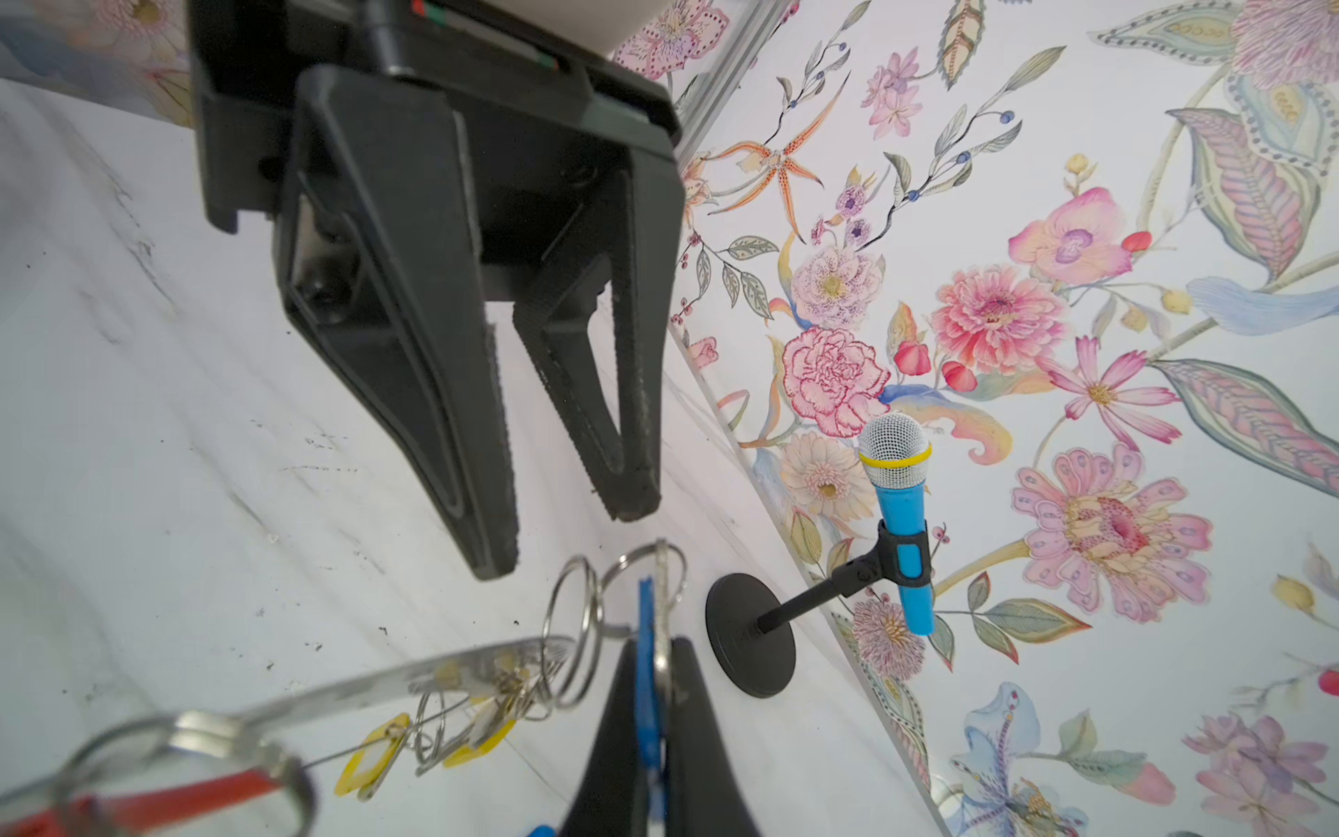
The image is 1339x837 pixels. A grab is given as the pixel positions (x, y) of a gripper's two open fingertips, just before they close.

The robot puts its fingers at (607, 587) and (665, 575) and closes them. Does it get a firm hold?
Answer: No

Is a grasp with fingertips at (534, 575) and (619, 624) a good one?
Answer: Yes

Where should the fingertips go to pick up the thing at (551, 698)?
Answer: [[540, 610], [606, 642]]

